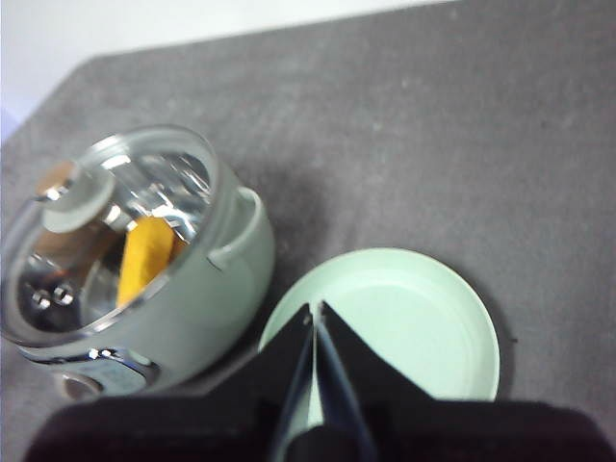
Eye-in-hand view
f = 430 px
Input: The spot at (x=134, y=379) and the spot at (x=94, y=75): distance? In centimeters, please.
Output: 83.9
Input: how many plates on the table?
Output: Just one
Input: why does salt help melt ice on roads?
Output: Dissolved salt lowers the freezing point of water, so the ice melts at temperatures below 0 °C.
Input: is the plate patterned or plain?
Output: It's plain, with no visible pattern or markings.
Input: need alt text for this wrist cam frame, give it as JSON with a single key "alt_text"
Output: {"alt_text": "Gripper above a pale green plate, beside a lidded pot with a yellow-orange item inside, on a dark grey surface"}
Input: how far is the orange-yellow wedge at (x=147, y=254) from the spot at (x=427, y=199) in real life
In centimeters, please.
Output: 29.0
Input: Could you figure out which of the spot at (x=580, y=372) and the orange-yellow wedge at (x=147, y=254) is farther away?
Output: orange-yellow wedge at (x=147, y=254)
Input: From where the camera is, is the spot at (x=94, y=75) the more distant one compared to the spot at (x=134, y=379)? Reply YES or NO.
Output: YES.
